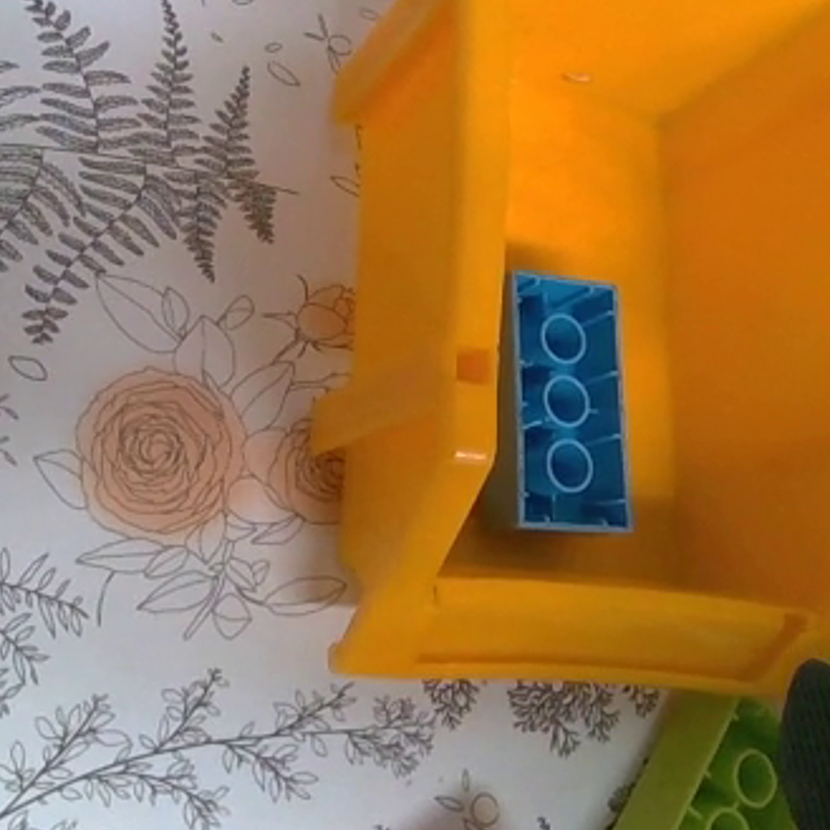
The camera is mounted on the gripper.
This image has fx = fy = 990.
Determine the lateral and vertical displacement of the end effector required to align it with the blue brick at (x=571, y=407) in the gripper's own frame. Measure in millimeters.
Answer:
You'd move 70 mm right and 49 mm down.
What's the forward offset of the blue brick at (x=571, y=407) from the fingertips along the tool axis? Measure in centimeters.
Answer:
Still 14.7 cm.
